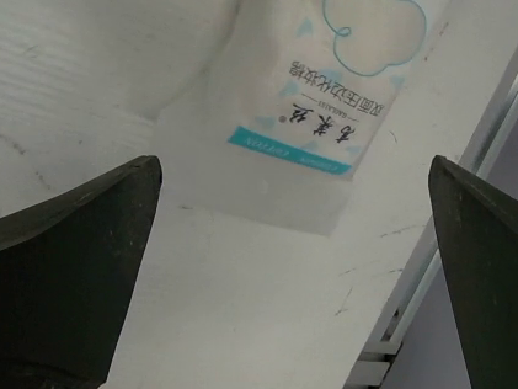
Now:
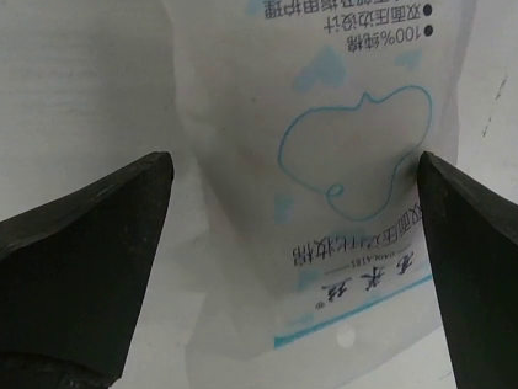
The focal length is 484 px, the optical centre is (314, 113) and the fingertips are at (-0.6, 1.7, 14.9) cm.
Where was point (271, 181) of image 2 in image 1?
[311, 3]
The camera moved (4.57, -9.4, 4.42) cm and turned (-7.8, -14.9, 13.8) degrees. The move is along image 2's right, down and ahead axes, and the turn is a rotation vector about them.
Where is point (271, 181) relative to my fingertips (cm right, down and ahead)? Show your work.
In image 1: (311, 3)
Lens distortion: small
Without the rotation = (311, 3) rotated by (7.8, 14.9, -13.8) degrees = (404, -84)
Parallax in y = -84 - 181 = -265 px
Pixels from centre = -84 - 113 = -197 px
Depth = (focal length * move down - pixels from centre * move ahead) / parallax = (484 * (-9.4) - (-197) * 4.42) / (-265) = (-4549.6 - (-870.74)) / (-265) = -3678.86 / (-265) = 13.9 cm
Right of the camera = (x - centre x) * depth / focal length = (271 - 314) * 13.9 / 484 = -1.2 cm
Down from the camera = (y - centre y) * depth / focal length = (181 - 113) * 13.9 / 484 = 2.0 cm
Offset = (right, down, depth) - fingertips = (-1.2, 2.0, 13.9) - (-0.6, 1.7, 14.9) = (-0.6, 0.3, -1.0) cm
Between the fingers? yes
